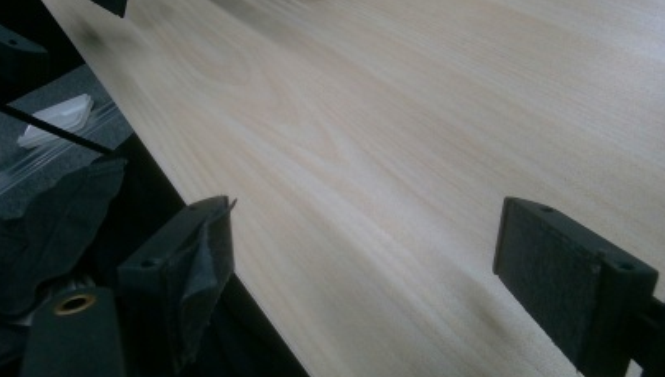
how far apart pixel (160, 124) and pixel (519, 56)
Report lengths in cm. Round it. Somewhere around 19cm.
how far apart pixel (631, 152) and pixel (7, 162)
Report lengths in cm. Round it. Somewhere around 159cm.
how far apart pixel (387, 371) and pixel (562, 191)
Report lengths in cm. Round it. Somewhere around 9cm.
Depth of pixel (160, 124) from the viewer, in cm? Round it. It's about 19cm away.
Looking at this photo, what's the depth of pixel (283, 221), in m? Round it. Approximately 0.15m.
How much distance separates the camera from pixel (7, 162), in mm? That's 1182mm.
